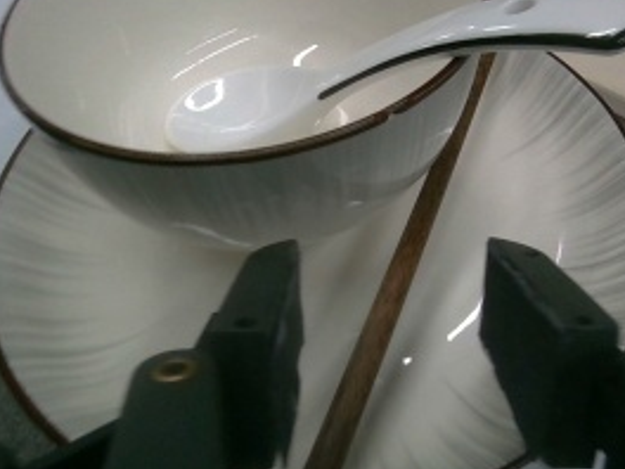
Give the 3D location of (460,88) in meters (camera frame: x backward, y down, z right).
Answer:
(-0.108, -0.031, 0.031)

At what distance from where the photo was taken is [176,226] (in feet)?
0.376

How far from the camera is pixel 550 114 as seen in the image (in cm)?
16.6

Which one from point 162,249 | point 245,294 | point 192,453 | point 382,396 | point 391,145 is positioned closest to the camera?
point 192,453

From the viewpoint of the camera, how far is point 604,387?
0.221 ft

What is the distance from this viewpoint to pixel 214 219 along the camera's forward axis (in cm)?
10.8

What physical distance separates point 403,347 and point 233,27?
11.4 centimetres

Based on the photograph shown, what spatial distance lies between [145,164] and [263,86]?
3.03 inches

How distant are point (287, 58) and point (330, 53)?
0.014 m

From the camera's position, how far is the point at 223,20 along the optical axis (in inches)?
6.60

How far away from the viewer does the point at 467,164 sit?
0.567 ft

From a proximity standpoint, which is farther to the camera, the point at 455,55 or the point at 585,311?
the point at 455,55

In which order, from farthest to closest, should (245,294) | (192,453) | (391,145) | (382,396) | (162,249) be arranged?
1. (162,249)
2. (382,396)
3. (391,145)
4. (245,294)
5. (192,453)

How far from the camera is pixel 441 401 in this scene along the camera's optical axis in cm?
12.9

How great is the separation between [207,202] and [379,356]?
0.065m

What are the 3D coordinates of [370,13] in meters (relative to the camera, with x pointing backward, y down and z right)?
(-0.155, -0.067, 0.018)

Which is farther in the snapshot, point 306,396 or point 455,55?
point 306,396

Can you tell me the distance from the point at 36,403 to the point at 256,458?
70mm

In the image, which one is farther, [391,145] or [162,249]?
[162,249]

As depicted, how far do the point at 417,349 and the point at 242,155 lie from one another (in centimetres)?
7.7

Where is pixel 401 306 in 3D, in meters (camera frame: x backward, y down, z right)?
(-0.144, 0.021, 0.025)

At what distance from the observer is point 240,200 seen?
0.102m

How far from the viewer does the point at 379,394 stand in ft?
0.434
